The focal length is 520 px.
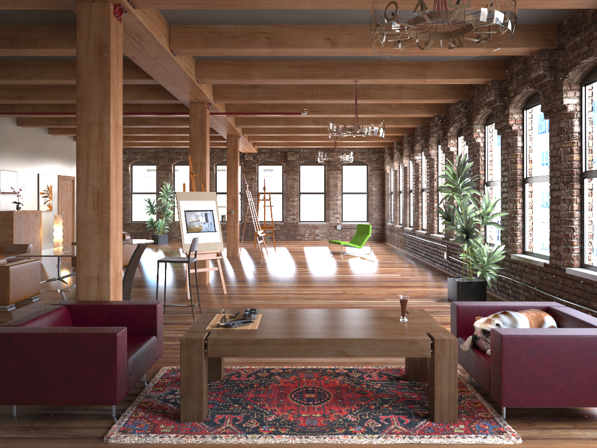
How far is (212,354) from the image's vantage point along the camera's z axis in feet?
10.7

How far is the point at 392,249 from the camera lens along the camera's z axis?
15277mm

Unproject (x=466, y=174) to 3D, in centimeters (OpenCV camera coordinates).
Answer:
(227, -34, 701)

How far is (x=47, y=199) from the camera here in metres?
13.1

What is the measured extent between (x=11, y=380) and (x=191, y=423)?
1137 millimetres

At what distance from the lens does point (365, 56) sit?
23.2 ft

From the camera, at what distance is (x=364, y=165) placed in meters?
18.1

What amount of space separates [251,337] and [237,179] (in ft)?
32.9

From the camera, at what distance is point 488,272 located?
792cm

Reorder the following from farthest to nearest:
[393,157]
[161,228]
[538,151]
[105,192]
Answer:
[161,228] → [393,157] → [538,151] → [105,192]

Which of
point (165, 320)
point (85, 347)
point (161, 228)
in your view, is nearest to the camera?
point (85, 347)

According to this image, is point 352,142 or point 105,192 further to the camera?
point 352,142

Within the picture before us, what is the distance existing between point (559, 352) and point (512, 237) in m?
4.28

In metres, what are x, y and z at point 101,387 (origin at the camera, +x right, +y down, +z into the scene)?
(-1.22, 1.16, 3.19)

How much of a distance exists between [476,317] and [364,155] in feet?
47.4

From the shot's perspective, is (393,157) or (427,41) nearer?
(427,41)

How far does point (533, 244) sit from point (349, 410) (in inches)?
175

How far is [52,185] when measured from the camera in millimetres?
13385

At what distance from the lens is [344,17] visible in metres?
5.56

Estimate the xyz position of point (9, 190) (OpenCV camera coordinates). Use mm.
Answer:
(-6353, -212, 11358)

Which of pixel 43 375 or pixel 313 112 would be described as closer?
pixel 43 375

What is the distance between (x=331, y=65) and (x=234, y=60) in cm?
137

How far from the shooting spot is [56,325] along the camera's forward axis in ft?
12.5
